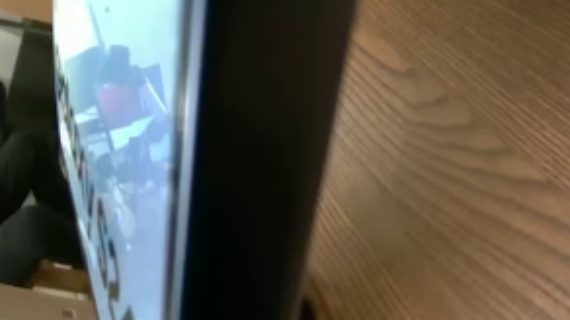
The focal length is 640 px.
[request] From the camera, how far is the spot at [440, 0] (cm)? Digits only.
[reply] 47.0
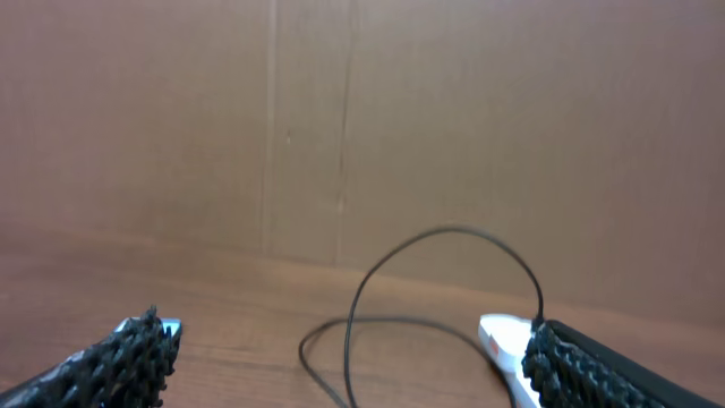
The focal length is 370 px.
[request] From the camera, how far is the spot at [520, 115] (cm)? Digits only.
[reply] 56.2
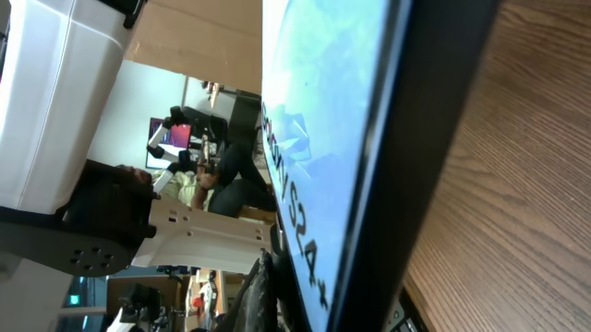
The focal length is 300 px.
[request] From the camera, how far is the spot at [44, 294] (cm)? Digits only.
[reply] 354.0
